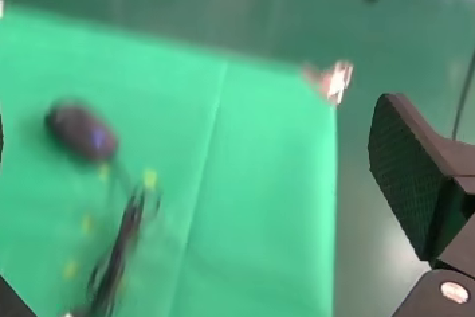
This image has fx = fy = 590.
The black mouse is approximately 54 mm in width.
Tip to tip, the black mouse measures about 94 mm.
